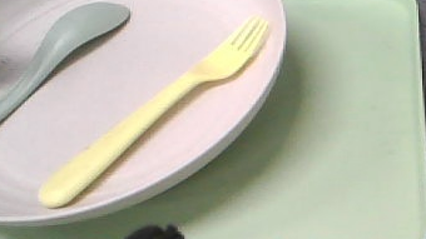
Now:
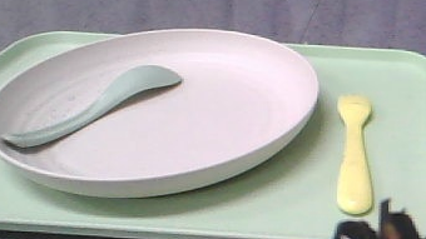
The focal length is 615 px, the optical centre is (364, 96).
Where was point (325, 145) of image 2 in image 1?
[296, 124]
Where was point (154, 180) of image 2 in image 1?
[96, 214]
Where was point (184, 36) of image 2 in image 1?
out of view
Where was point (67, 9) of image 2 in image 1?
out of view
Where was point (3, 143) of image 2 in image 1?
out of view
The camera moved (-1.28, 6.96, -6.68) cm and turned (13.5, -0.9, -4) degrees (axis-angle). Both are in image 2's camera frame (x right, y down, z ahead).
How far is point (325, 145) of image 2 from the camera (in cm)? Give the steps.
Same point in image 1: (296, 124)
Lens distortion: small
Without the rotation = (296, 124) rotated by (-13.5, 0.9, 4) degrees = (296, 269)
Disparity in y = 269 - 145 = 124 px
Pixels from centre = 269 - 96 = 173 px
Depth = (focal length × move down - pixels from centre × move ahead) / disparity = (615 × 6.96 - 173 × (-6.68)) / 124 = (4280.4 - (-1155.64)) / 124 = 5436.04 / 124 = 43.8 cm
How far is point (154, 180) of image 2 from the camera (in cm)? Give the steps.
Same point in image 1: (96, 214)
Lens distortion: small
Without the rotation = (96, 214) rotated by (-13.5, 0.9, 4) degrees = (75, 352)
Disparity in y = 352 - 180 = 172 px
Pixels from centre = 352 - 96 = 256 px
Depth = (focal length × move down - pixels from centre × move ahead) / disparity = (615 × 6.96 - 256 × (-6.68)) / 172 = (4280.4 - (-1710.08)) / 172 = 5990.48 / 172 = 34.8 cm
